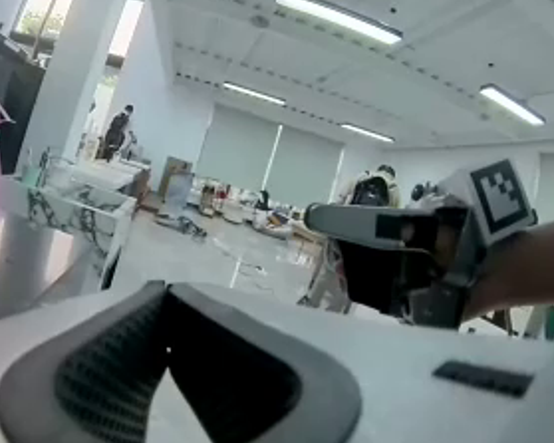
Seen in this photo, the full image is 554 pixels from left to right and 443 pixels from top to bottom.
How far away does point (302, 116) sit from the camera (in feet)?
14.775

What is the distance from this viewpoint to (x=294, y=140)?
4.531m

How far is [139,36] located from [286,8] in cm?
225.2

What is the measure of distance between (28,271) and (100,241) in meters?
0.616

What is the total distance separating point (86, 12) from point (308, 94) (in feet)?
12.435

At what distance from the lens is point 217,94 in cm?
401.3

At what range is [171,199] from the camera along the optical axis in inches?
165.02

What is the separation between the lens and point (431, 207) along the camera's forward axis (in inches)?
10.51

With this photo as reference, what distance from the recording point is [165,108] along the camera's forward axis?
3811 mm

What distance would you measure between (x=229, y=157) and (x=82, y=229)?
11.718 feet

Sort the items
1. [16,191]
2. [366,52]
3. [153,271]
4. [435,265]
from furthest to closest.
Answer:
1. [366,52]
2. [153,271]
3. [16,191]
4. [435,265]

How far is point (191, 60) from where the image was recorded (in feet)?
12.483

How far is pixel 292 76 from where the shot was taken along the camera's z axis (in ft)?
14.396

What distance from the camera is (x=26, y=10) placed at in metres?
2.659

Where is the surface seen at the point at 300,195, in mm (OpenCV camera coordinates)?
(364, -382, 4717)

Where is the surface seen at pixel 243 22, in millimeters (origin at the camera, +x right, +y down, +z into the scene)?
(-253, -2208, 2920)

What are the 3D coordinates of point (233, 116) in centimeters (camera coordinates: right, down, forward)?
(-58.2, -151.2, 416.9)

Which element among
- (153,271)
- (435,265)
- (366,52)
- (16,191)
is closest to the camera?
(435,265)

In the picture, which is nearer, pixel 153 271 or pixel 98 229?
pixel 98 229

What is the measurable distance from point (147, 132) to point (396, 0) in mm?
3409

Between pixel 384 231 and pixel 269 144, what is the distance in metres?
4.315

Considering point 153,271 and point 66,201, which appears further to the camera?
point 153,271
